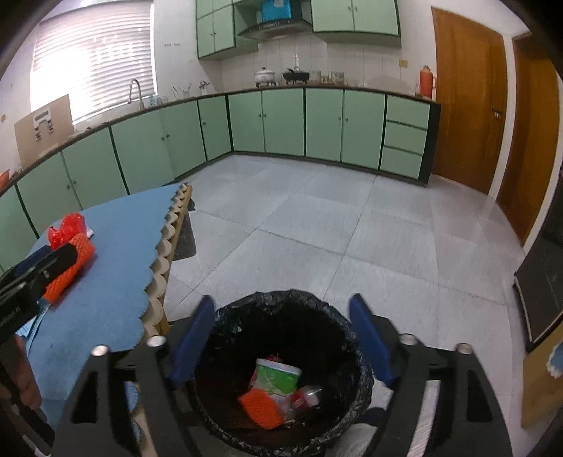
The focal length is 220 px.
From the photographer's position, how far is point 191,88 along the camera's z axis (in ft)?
6.65

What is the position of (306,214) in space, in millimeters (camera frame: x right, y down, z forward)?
(144, -154, 1295)

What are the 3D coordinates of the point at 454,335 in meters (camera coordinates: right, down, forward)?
(0.690, 0.384, 0.594)

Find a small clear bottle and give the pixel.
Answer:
(308, 395)

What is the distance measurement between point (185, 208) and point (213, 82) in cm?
288.2

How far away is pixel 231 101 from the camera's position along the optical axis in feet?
6.62

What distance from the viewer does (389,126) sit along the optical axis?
146.7 centimetres

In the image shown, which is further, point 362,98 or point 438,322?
point 362,98

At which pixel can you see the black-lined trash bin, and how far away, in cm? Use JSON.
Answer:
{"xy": [246, 316], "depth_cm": 45.1}

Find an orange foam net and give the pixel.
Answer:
(262, 409)

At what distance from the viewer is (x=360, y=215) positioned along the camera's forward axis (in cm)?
126.7

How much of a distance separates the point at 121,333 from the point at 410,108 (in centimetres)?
200.8

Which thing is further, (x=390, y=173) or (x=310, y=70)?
(x=310, y=70)

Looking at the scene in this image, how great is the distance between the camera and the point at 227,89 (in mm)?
2461

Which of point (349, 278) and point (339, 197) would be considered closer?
point (349, 278)

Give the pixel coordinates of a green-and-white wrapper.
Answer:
(278, 378)

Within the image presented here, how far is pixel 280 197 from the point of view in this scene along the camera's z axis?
4.868ft

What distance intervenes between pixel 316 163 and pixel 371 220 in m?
1.04

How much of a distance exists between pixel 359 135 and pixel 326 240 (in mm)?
1164

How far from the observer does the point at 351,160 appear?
1.84m

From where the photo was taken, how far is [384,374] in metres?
0.06
